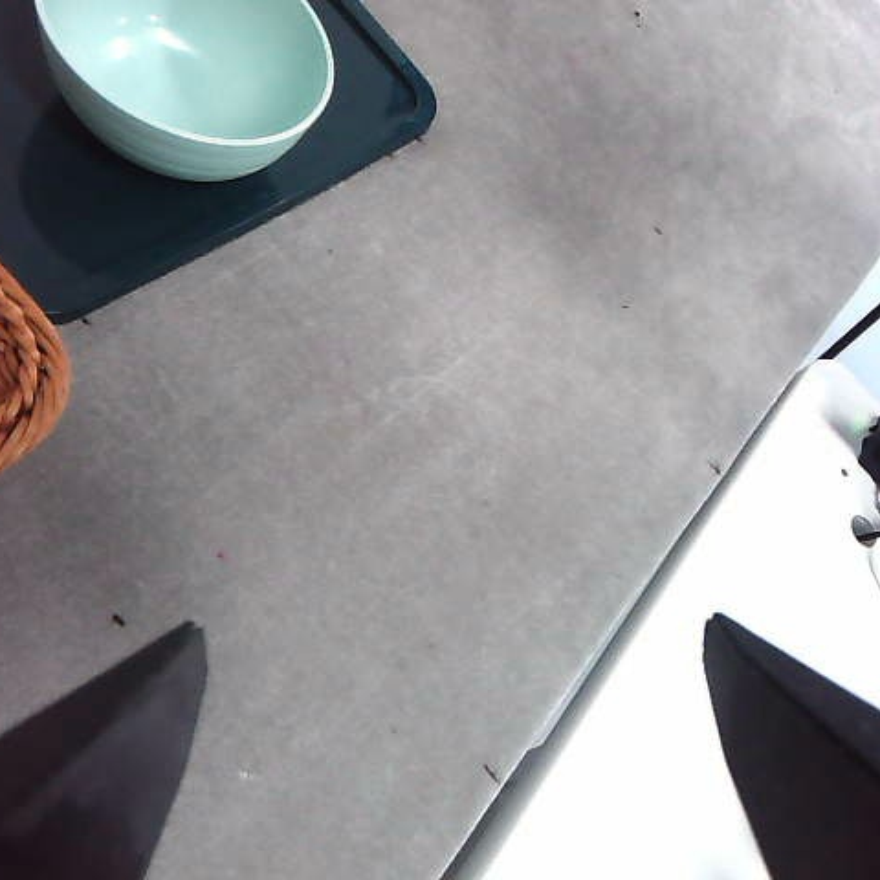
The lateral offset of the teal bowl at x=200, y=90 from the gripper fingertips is 126mm left.
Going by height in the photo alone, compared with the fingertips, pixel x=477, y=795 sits lower.
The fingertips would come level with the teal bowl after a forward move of 336mm.
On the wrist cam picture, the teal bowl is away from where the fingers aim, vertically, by 88mm up.
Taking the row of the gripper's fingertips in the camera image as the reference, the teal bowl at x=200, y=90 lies above it.
